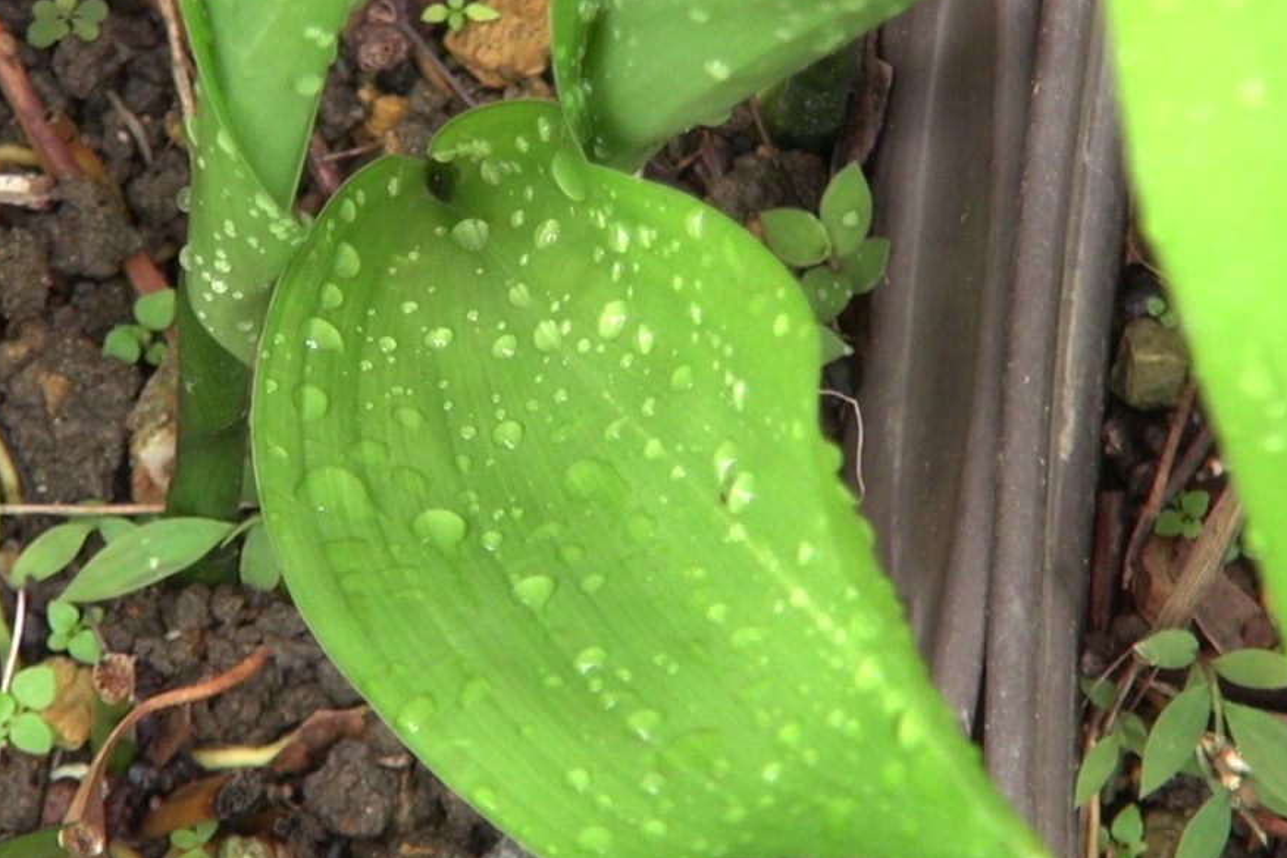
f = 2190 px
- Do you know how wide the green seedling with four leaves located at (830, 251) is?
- About 2.2 cm, judging by the image.
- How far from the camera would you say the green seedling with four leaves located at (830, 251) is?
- Depth: 39.4 cm.
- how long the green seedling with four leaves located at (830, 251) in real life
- I'd guess 3.4 cm.
